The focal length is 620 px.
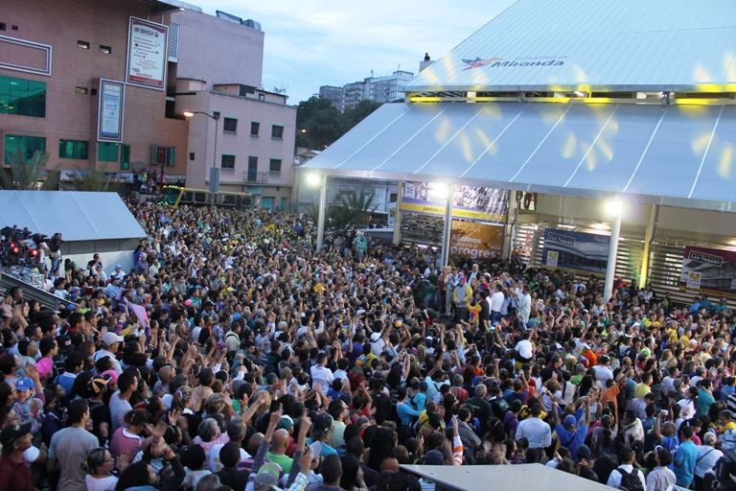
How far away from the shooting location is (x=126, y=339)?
7.40 m

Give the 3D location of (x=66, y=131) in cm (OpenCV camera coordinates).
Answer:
(-1535, -578, 3145)

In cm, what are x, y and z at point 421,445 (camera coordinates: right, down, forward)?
(49, 183, 566)

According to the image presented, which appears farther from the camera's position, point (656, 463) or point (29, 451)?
point (656, 463)

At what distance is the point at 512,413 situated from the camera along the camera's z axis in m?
6.44

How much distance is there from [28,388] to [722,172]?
15.3 metres

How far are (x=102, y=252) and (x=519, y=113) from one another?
13312mm

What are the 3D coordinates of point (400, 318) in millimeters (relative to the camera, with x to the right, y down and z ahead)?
(564, 1289, 10859)

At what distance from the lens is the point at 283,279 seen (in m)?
13.6

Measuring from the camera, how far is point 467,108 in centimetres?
2139

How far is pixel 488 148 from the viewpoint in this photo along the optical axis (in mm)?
18734

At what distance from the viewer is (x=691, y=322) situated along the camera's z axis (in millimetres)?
12227

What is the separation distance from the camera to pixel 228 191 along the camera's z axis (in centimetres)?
3753

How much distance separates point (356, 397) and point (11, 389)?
311 cm

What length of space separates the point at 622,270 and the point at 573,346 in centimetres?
1023

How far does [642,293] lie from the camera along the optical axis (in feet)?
51.2

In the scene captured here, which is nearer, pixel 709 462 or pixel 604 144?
pixel 709 462

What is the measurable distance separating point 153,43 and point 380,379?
108ft

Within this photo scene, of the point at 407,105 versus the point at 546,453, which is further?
the point at 407,105

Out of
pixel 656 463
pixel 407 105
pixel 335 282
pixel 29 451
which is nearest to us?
pixel 29 451

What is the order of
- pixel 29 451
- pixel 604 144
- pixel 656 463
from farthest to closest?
pixel 604 144 > pixel 656 463 > pixel 29 451

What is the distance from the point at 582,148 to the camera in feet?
56.7

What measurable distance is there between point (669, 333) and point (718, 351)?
3.08 feet
